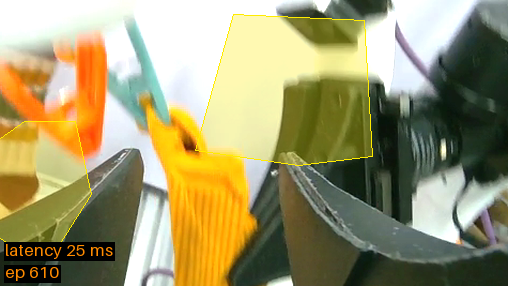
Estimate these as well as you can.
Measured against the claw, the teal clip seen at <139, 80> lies left.
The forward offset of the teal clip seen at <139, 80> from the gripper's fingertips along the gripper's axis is 0.05 m.
